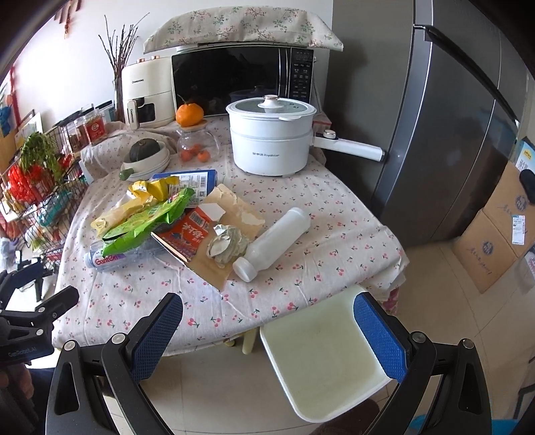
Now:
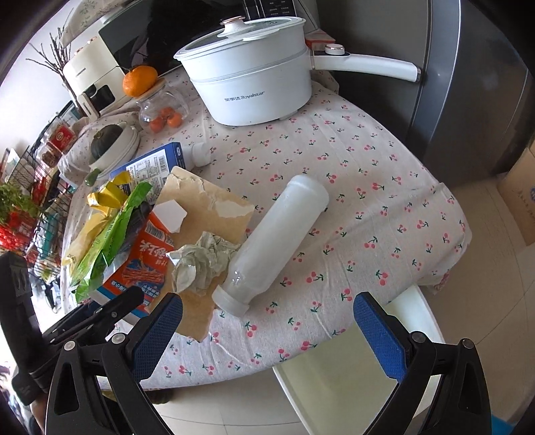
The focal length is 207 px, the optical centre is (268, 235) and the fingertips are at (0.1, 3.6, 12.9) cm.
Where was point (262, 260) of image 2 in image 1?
[270, 246]
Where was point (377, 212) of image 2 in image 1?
[338, 236]
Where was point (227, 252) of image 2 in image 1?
[247, 241]
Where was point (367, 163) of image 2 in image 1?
[336, 211]
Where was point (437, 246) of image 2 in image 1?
[378, 259]
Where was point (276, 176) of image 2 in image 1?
[277, 210]
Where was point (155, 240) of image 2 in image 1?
[195, 224]
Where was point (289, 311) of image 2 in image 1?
[281, 283]
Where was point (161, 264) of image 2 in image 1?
[196, 241]
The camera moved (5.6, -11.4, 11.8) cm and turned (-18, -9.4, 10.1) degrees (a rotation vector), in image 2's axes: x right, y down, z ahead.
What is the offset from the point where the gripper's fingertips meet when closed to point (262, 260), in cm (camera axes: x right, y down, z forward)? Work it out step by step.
Same point in image 1: (270, 246)
Lens distortion: small
Corrected for the turn = (270, 246) rotated by (18, 9.4, -10.1) degrees = (301, 176)
Parallax in y = 176 − 260 = -84 px
Pixels from centre = 176 − 235 = -59 px
Depth = (focal length × move down − pixels from centre × move ahead) / parallax = (207 × (-11.4) − (-59) × 11.8) / (-84) = (-2359.8 − (-696.2)) / (-84) = -1663.6 / (-84) = 19.8 cm
Right of the camera = (x − centre x) × depth / focal length = (262 − 268) × 19.8 / 207 = -0.6 cm
Down from the camera = (y − centre y) × depth / focal length = (260 − 235) × 19.8 / 207 = 2.4 cm
From the fingertips = (right, down, depth) − fingertips = (-0.6, 2.4, 19.8) − (0.1, 3.6, 12.9) = (-0.7, -1.2, 6.9) cm
Is that point where the fingertips would close? no
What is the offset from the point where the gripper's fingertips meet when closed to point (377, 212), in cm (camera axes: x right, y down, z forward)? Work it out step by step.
Same point in image 1: (338, 236)
Lens distortion: large, but it mostly cancels out here
Corrected for the turn = (338, 236) rotated by (18, 9.4, -10.1) degrees = (377, 149)
Parallax in y = 149 − 212 = -63 px
Pixels from centre = 149 − 235 = -86 px
Depth = (focal length × move down − pixels from centre × move ahead) / parallax = (207 × (-11.4) − (-86) × 11.8) / (-63) = (-2359.8 − (-1014.8)) / (-63) = -1345 / (-63) = 21.3 cm
Right of the camera ≈ 12.4 cm
Down from the camera ≈ -2.6 cm
From the fingertips = (right, down, depth) − fingertips = (12.4, -2.6, 21.3) − (0.1, 3.6, 12.9) = (12.3, -6.2, 8.4) cm
Is that point where the fingertips would close? no
